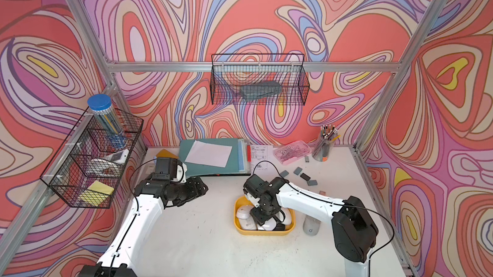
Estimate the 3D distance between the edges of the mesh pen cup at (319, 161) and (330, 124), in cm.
19.4
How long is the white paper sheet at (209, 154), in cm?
21.5
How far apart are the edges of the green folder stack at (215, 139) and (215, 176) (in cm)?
22.6
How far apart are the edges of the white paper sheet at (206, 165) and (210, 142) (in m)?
0.14
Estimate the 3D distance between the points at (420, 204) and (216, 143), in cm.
91.4
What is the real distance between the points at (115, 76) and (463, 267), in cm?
140.2
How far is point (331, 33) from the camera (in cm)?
84.4
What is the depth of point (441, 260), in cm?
74.8
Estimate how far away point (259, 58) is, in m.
0.92
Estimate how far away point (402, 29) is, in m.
0.82
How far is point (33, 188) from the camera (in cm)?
60.6
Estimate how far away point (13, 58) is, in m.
0.55
